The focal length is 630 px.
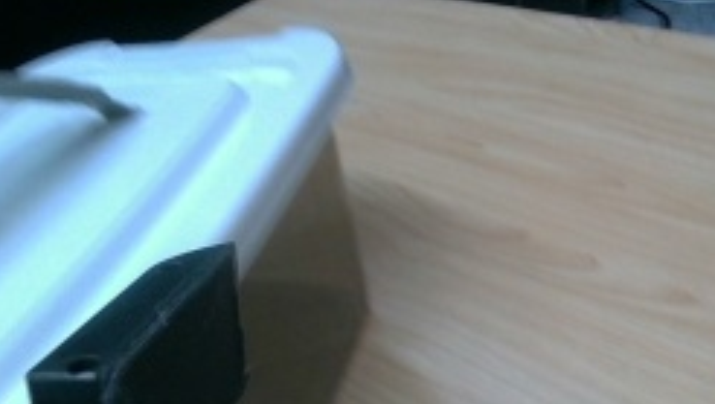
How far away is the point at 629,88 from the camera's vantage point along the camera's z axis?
0.423m

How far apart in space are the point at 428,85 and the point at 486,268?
212 millimetres

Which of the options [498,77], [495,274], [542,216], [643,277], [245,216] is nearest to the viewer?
[245,216]

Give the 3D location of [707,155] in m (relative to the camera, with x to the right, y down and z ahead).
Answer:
(0.202, -0.027, 0.347)

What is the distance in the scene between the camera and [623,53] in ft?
1.510

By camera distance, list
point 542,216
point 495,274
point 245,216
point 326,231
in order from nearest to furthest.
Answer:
1. point 245,216
2. point 495,274
3. point 542,216
4. point 326,231

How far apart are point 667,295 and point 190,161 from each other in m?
0.215

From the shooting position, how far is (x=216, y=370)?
8.8 centimetres

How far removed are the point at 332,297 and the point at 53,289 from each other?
6.85 inches

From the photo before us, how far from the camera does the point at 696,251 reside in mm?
294

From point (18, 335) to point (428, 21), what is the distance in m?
0.494

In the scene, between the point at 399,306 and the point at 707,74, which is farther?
the point at 707,74

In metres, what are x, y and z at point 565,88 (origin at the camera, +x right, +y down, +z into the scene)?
(0.147, -0.080, 0.441)

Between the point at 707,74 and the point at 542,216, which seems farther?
the point at 707,74

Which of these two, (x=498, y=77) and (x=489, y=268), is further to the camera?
(x=498, y=77)

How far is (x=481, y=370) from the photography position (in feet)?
0.895

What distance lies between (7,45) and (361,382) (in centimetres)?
82.9

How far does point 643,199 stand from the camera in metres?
0.332

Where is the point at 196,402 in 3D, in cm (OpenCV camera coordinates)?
(-2.1, 2.6, 8.2)

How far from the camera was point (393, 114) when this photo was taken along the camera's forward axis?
46.9 centimetres

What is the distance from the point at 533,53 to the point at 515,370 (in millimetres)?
303

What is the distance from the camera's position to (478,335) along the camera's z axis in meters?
0.289

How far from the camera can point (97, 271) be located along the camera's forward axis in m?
0.180
